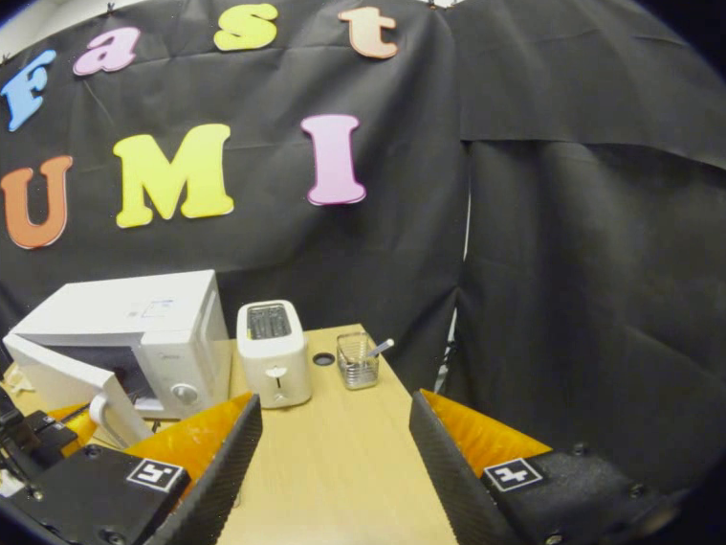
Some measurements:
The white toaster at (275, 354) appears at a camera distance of 49.0 cm.
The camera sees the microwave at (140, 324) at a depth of 37.9 cm.
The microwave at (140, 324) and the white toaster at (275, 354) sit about 23.8 cm from each other.
